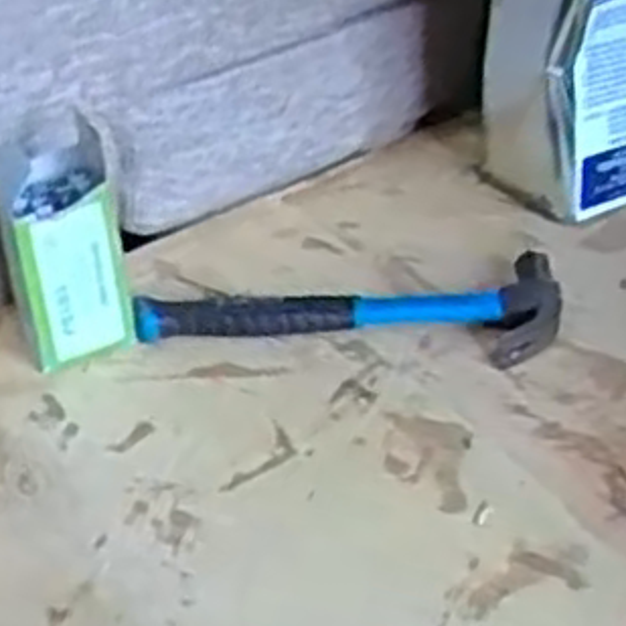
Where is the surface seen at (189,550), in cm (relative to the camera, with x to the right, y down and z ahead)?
(-6.4, 12.3, 66.4)

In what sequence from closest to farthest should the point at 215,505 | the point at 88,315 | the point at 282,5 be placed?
the point at 215,505 < the point at 88,315 < the point at 282,5

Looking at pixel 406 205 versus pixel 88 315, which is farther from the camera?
pixel 406 205

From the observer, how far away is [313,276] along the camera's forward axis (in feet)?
2.85

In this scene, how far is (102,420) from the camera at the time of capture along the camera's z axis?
74.8 centimetres

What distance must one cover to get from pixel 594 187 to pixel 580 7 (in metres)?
0.12

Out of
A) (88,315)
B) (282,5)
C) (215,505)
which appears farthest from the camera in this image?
(282,5)

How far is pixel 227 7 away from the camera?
843 mm

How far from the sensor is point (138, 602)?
2.089 feet

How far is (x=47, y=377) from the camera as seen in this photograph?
30.53 inches

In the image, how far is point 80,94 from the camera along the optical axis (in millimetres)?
793

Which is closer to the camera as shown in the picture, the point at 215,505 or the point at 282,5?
the point at 215,505

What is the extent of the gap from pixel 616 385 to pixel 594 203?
0.17 m

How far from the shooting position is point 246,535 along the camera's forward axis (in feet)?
2.20

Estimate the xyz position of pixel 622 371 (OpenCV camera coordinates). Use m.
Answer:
(0.183, 0.035, 0.763)

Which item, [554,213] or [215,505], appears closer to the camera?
[215,505]

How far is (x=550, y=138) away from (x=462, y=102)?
0.364 feet

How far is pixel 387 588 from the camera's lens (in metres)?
0.64

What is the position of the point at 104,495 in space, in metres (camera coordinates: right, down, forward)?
(-0.113, 0.099, 0.698)

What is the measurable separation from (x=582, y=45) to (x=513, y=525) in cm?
33.7

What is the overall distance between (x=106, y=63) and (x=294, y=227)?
181 millimetres

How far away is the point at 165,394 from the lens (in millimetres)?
771

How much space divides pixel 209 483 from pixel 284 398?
80mm
